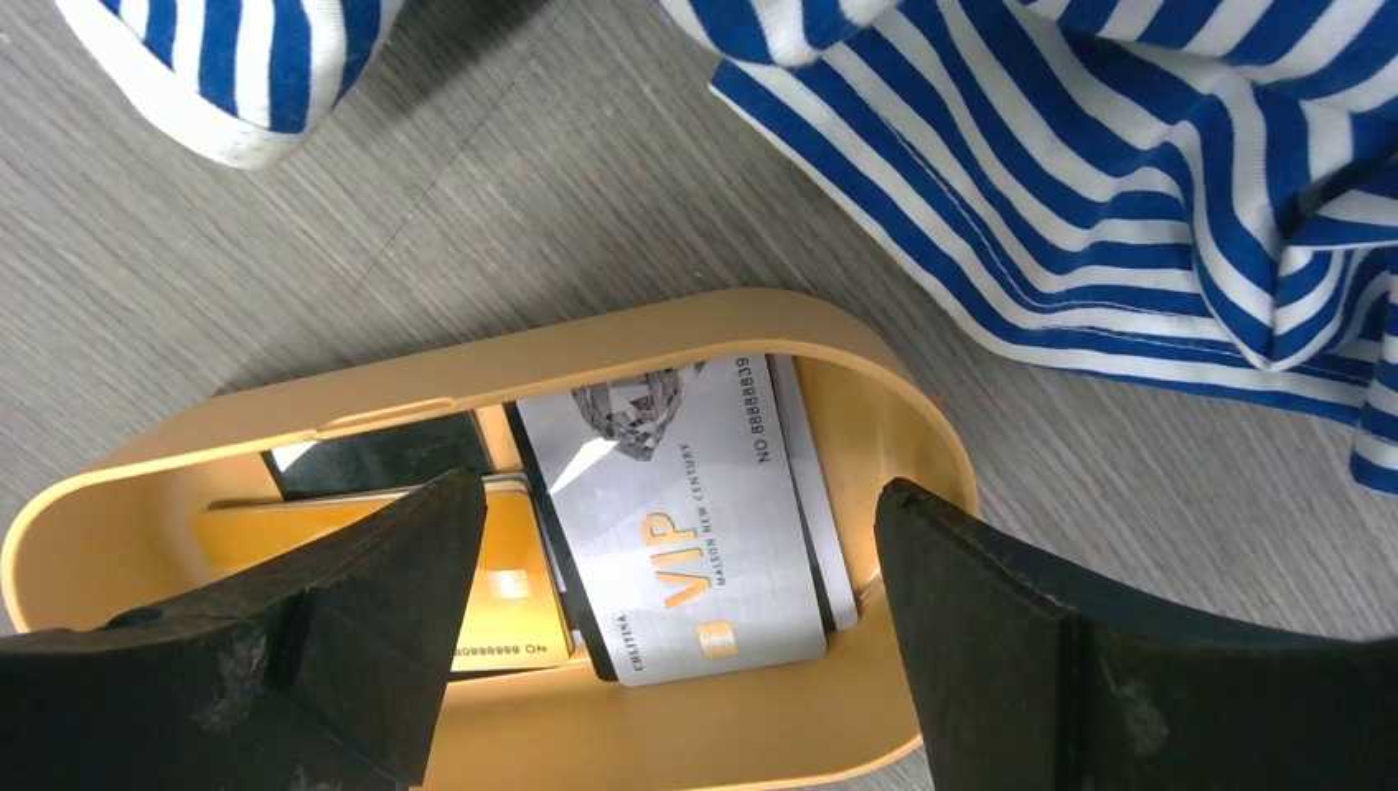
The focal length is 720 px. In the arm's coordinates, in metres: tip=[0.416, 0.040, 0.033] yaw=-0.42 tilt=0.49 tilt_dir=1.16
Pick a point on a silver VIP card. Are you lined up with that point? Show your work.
Silver VIP card: pixel (694, 528)
Spot straight below the gripper: (677, 464)
Offset right in the image ≈ 0.004 m
Offset up in the image ≈ -0.017 m
Image right, in the arm's axes = (cos(yaw), sin(yaw)) = (cos(-0.42), sin(-0.42)) = (0.913, -0.408)
Image up, in the arm's axes = (-sin(yaw), cos(yaw)) = (0.408, 0.913)
Move = offset right * image right + offset up * image up = 0.004 * (0.913, -0.408) + (-0.017) * (0.408, 0.913) = (-0.003, -0.017) m
New position = tip + move = (0.416, 0.040) + (-0.003, -0.017) = (0.413, 0.023) m
Distance to move = sqrt((-0.003)^2 + (-0.017)^2) = 0.017 m
Lined up (within 0.02 m)? 0.017 < 0.02, so yes
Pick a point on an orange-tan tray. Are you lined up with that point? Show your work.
Orange-tan tray: pixel (792, 727)
Spot straight below the gripper: (677, 464)
Offset right in the image ≈ 0.027 m
Offset up in the image ≈ -0.057 m
Image right, in the arm's axes = (cos(yaw), sin(yaw)) = (cos(-0.42), sin(-0.42)) = (0.913, -0.408)
Image up, in the arm's axes = (-sin(yaw), cos(yaw)) = (0.408, 0.913)
Move = offset right * image right + offset up * image up = 0.027 * (0.913, -0.408) + (-0.057) * (0.408, 0.913) = (0.001, -0.063) m
New position = tip + move = (0.416, 0.040) + (0.001, -0.063) = (0.417, -0.023) m
Distance to move = sqrt(0.001^2 + (-0.063)^2) = 0.063 m
Lined up (within 0.02 m)? 0.063 >= 0.02, so no
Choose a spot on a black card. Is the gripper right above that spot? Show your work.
Black card: pixel (371, 454)
Spot straight below the gripper: (677, 464)
Offset right in the image ≈ -0.072 m
Offset up in the image ≈ 0.000 m
Image right, in the arm's axes = (cos(yaw), sin(yaw)) = (cos(-0.42), sin(-0.42)) = (0.913, -0.408)
Image up, in the arm's axes = (-sin(yaw), cos(yaw)) = (0.408, 0.913)
Move = offset right * image right + offset up * image up = -0.072 * (0.913, -0.408) + 0.000 * (0.408, 0.913) = (-0.066, 0.029) m
New position = tip + move = (0.416, 0.040) + (-0.066, 0.029) = (0.350, 0.069) m
Distance to move = sqrt((-0.066)^2 + 0.029^2) = 0.072 m
Lined up (within 0.02 m)? 0.072 >= 0.02, so no
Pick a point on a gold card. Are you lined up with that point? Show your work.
Gold card: pixel (495, 602)
Spot straight below the gripper: (677, 464)
Offset right in the image ≈ -0.046 m
Offset up in the image ≈ -0.040 m
Image right, in the arm's axes = (cos(yaw), sin(yaw)) = (cos(-0.42), sin(-0.42)) = (0.913, -0.408)
Image up, in the arm's axes = (-sin(yaw), cos(yaw)) = (0.408, 0.913)
Move = offset right * image right + offset up * image up = -0.046 * (0.913, -0.408) + (-0.040) * (0.408, 0.913) = (-0.058, -0.018) m
New position = tip + move = (0.416, 0.040) + (-0.058, -0.018) = (0.358, 0.022) m
Distance to move = sqrt((-0.058)^2 + (-0.018)^2) = 0.061 m
Lined up (within 0.02 m)? 0.061 >= 0.02, so no
